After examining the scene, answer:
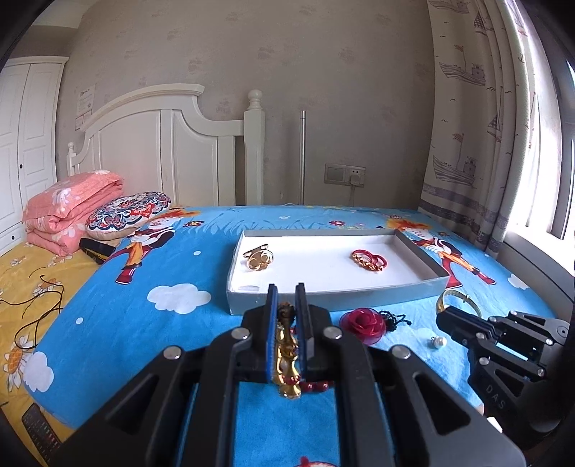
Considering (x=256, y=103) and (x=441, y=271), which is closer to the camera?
(x=441, y=271)

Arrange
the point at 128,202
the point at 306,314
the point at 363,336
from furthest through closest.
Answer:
the point at 128,202 → the point at 363,336 → the point at 306,314

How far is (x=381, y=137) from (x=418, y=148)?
0.185 m

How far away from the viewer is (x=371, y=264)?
0.323 metres

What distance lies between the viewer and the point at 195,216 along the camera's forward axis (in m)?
0.503

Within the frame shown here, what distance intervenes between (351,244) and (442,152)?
0.525m

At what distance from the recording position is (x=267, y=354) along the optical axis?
2.63 inches

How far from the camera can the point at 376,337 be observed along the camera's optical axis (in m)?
0.189

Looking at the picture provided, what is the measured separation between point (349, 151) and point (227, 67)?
0.682 meters

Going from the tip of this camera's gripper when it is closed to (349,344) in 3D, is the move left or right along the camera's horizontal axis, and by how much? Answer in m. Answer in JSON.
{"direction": "right", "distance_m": 0.021}

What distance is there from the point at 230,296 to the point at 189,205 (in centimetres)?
90.3

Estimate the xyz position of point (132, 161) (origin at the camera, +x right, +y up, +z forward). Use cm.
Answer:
(-83.7, 41.0, 93.9)

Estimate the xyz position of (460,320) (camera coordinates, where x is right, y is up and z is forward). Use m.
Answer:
(0.135, -0.065, 0.123)

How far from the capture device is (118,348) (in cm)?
15.9

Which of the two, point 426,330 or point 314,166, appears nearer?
point 426,330

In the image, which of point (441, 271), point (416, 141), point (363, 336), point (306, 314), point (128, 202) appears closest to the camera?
point (306, 314)

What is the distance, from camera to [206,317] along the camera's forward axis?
22.5cm

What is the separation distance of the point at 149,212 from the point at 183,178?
0.360m

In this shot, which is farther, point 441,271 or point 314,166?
point 314,166

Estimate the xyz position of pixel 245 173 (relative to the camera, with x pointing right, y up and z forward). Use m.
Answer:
(-0.172, 0.264, 0.893)

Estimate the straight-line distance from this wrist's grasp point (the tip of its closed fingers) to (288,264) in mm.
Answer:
199

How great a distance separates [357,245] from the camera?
39.1 centimetres

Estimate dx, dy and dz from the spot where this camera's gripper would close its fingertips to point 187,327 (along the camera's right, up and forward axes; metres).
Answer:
(-0.106, -0.062, 0.076)

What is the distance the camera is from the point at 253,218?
0.515 meters

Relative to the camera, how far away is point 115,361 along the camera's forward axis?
144mm

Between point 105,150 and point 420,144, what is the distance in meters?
1.706

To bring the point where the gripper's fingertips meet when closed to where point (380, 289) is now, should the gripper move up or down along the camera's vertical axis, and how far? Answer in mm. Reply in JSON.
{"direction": "down", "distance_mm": 25}
